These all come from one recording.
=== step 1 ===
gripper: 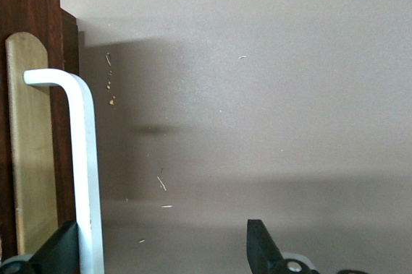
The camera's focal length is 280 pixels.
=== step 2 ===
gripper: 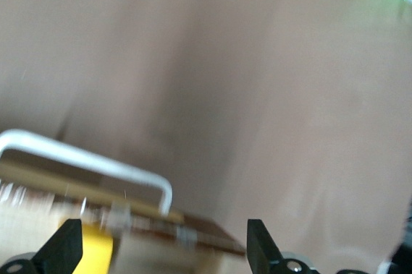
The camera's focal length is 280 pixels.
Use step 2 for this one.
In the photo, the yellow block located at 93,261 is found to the left of the gripper.
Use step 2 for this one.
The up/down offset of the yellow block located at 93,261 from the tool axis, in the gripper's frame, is 87 mm down.
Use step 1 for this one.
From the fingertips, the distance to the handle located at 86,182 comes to 54 mm.
